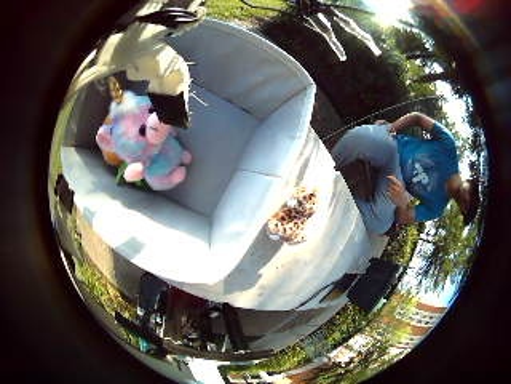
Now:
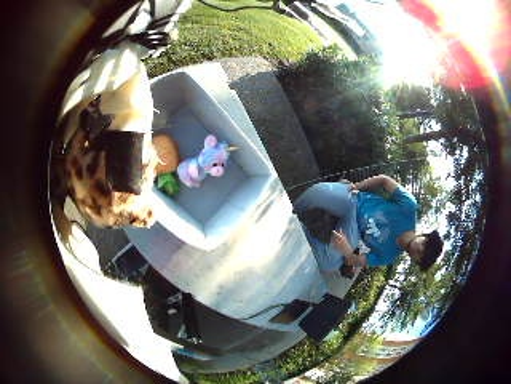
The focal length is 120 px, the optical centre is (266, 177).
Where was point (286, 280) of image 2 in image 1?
[336, 257]
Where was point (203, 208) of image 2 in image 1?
[205, 192]
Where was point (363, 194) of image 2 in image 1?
[400, 137]
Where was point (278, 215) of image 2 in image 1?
[320, 176]
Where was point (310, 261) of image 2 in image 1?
[359, 227]
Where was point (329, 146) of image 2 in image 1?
[346, 91]
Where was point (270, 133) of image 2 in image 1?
hidden
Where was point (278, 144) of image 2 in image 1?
hidden
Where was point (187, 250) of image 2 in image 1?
hidden
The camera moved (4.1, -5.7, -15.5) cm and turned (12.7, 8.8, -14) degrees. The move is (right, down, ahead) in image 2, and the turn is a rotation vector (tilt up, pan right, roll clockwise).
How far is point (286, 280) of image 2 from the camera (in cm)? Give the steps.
In image 1: (336, 257)
Lens distortion: too large to triangulate
Depth by eye ≈ 52.0 cm
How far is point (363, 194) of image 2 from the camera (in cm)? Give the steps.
In image 1: (400, 137)
Lens distortion: too large to triangulate
Depth by eye ≈ 80.6 cm
